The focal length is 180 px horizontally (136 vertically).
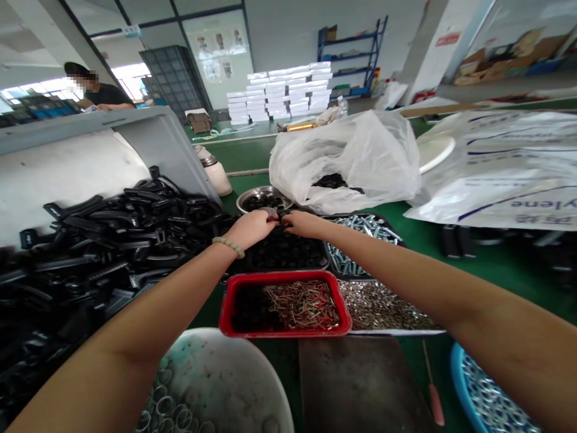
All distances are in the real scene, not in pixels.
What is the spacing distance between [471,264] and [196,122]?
2101mm

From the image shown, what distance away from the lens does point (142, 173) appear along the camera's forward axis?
1.535 feet

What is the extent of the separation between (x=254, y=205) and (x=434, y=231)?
1.642 ft

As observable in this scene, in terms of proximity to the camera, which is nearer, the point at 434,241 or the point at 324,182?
the point at 434,241

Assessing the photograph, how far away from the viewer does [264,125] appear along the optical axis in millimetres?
1838

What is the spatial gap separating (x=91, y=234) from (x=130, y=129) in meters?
0.330

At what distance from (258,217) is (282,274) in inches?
5.87

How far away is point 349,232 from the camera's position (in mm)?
327

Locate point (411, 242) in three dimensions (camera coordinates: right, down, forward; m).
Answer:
(0.308, 0.086, 0.528)

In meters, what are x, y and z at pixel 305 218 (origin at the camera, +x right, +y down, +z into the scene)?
(0.032, 0.005, 0.384)

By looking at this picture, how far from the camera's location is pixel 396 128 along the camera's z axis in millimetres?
480

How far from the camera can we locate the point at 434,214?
457 millimetres

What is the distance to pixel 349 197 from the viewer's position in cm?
46.1

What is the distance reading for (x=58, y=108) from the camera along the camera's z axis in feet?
14.979

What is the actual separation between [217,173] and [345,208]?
449 millimetres

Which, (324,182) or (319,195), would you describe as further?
(324,182)

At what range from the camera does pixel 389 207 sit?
0.640m

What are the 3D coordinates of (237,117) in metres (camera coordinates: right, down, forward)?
(-0.519, -1.317, 1.726)

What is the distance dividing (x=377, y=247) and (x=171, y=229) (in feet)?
1.312

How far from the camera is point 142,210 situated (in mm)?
393
